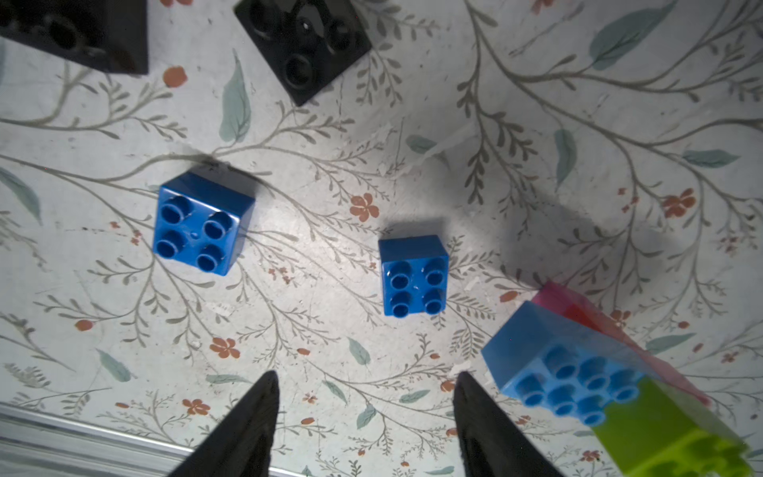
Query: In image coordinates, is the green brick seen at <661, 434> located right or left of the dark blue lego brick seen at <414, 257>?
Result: right
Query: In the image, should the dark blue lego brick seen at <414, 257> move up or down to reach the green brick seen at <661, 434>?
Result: down
